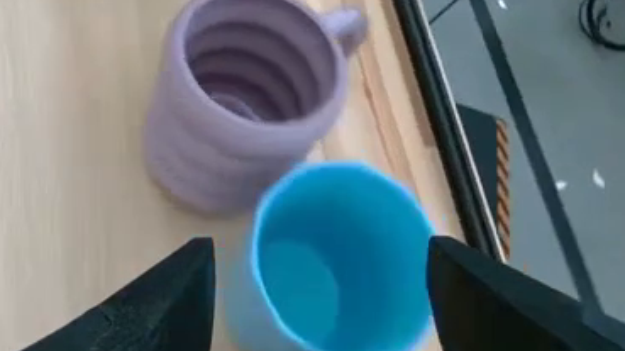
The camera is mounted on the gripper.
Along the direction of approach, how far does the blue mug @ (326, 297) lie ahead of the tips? 7 in.
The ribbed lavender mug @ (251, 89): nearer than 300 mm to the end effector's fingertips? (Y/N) Y.
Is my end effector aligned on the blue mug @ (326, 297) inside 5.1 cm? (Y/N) N.
